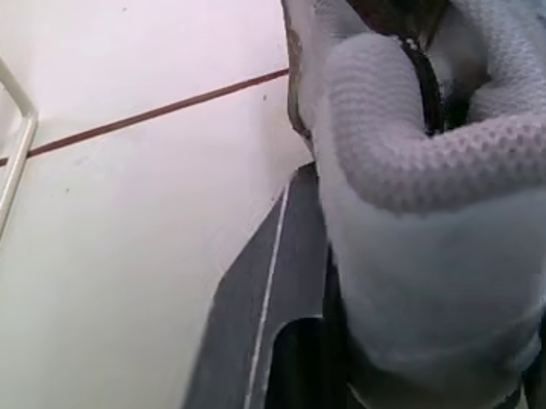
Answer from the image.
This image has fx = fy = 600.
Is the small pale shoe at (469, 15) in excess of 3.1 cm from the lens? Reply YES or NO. YES
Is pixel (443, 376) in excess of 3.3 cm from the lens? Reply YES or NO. YES
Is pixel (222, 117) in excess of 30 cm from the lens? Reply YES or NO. NO
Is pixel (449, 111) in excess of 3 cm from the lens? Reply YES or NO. YES
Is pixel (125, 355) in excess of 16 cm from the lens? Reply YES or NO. NO
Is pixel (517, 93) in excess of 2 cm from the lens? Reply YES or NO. YES
